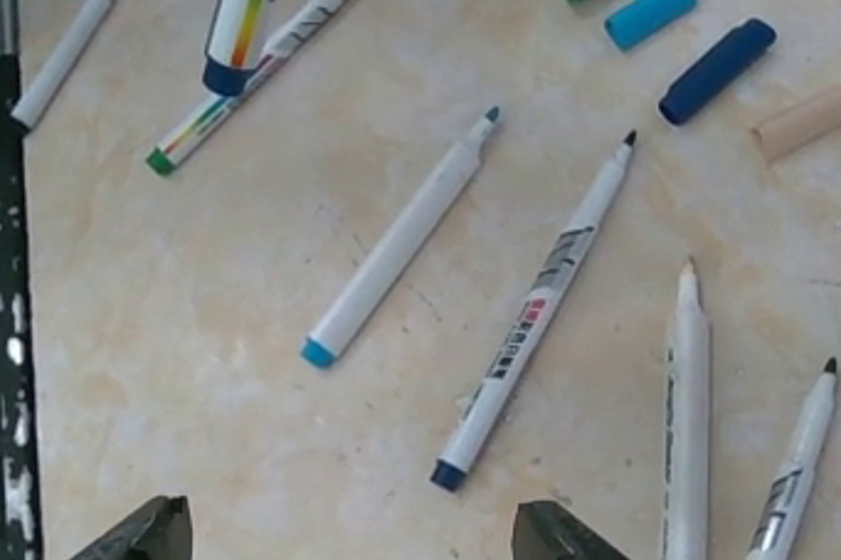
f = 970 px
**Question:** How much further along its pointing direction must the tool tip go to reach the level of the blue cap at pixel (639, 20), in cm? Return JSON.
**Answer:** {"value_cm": 22.9}

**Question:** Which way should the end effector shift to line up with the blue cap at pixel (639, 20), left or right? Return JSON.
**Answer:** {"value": "right"}

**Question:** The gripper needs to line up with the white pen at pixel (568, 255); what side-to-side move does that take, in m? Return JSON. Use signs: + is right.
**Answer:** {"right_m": 0.066}

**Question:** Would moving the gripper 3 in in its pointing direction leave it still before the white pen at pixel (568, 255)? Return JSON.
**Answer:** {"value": true}

